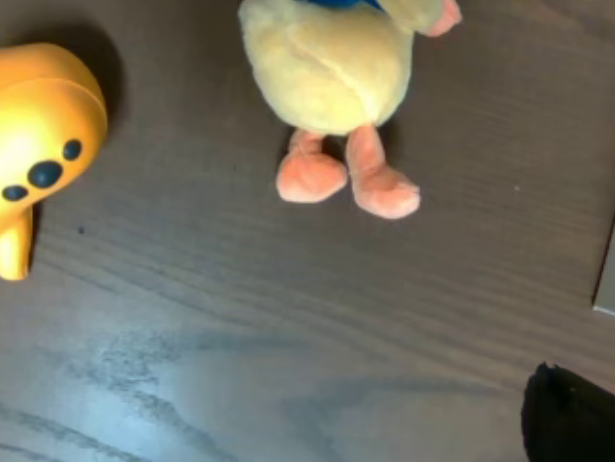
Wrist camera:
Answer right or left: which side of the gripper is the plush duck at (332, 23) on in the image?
Right.
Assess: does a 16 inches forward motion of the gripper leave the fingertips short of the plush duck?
No.
